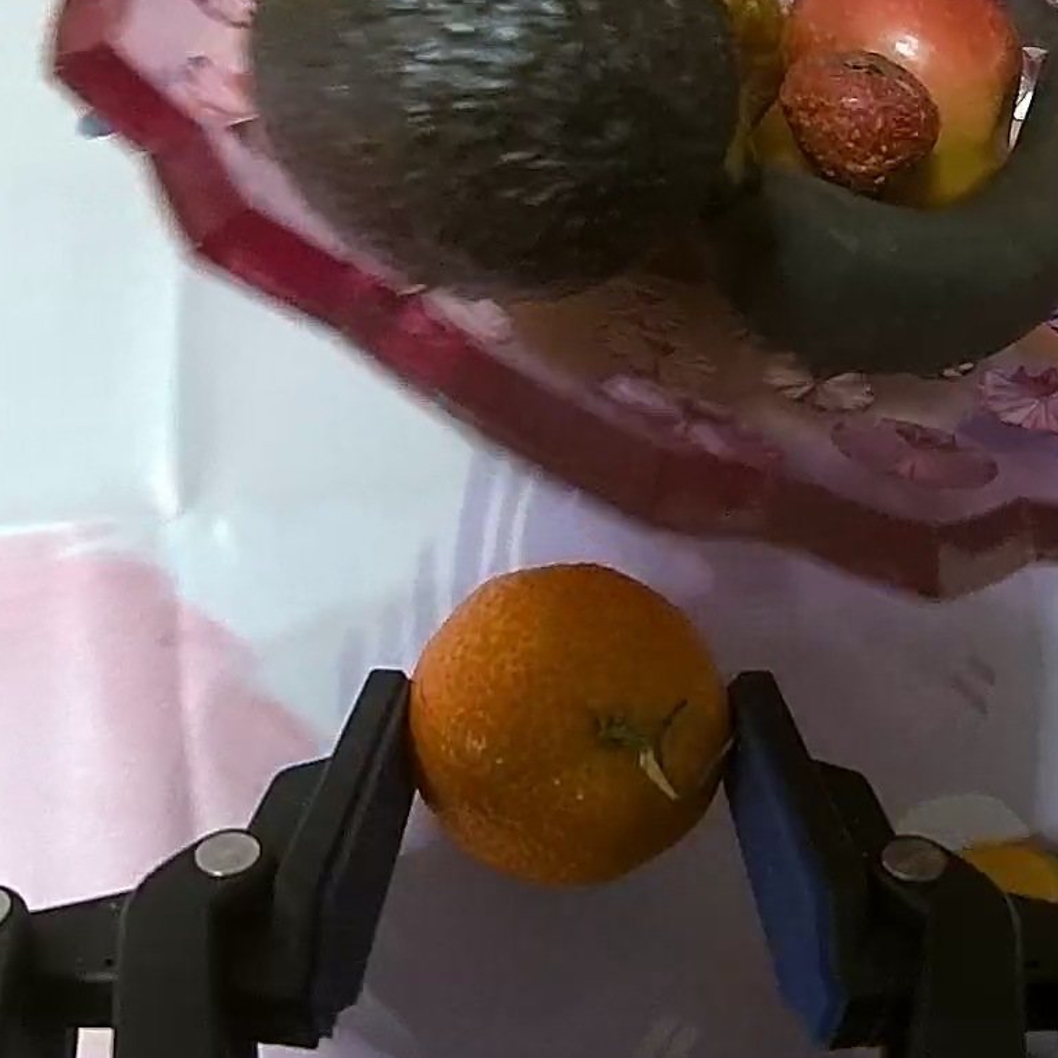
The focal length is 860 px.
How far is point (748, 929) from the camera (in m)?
0.142
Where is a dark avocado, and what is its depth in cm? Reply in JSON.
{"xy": [497, 75], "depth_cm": 7.9}
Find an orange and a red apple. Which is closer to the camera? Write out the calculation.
Orange: at (566, 702), depth ~ 10.0 cm
Red apple: at (913, 7), depth ~ 15.3 cm
Comparison: 10.0 < 15.3
Closer to the camera: orange
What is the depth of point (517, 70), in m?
0.079
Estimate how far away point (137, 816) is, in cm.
12.0
